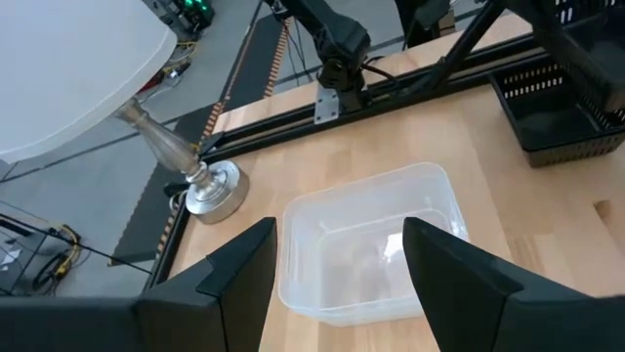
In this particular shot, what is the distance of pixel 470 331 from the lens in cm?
7.1

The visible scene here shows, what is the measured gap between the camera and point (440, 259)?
0.082 metres

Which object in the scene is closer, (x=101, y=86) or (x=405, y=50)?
(x=101, y=86)

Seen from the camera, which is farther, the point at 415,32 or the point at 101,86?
the point at 415,32

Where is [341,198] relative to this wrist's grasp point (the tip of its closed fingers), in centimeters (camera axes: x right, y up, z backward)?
(2.4, -0.6, -30.7)

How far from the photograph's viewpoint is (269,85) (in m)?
2.680

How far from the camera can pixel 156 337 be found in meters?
0.038

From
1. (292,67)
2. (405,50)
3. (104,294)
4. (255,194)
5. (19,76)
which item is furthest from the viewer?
(292,67)

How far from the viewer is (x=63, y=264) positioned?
92.03 inches

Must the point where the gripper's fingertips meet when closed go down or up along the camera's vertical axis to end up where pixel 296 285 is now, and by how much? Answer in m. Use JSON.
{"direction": "down", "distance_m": 0.109}

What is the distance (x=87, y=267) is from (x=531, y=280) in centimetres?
280.5

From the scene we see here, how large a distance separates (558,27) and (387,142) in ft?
0.926

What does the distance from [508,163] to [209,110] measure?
111.28 inches

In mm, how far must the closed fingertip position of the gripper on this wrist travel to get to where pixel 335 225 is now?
357

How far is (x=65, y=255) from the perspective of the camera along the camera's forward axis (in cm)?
241.3

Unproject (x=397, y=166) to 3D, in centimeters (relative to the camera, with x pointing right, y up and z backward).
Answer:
(13.1, 2.0, -50.1)

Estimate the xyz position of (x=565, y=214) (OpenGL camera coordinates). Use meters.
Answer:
(0.284, -0.040, -0.355)

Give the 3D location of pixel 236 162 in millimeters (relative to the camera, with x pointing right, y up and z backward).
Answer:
(-171, 36, -691)

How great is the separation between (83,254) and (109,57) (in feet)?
8.582

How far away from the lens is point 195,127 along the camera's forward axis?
2803 millimetres

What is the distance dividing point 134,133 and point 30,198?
139.9cm

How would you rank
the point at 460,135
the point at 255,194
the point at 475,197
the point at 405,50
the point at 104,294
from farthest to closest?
the point at 104,294
the point at 405,50
the point at 255,194
the point at 460,135
the point at 475,197

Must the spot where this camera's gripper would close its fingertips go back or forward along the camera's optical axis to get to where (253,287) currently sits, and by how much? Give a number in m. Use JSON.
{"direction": "back", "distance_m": 0.034}

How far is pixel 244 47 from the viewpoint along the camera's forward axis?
3465 millimetres

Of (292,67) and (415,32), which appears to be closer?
(415,32)

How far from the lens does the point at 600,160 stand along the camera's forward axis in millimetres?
374

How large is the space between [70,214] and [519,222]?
344.4 centimetres
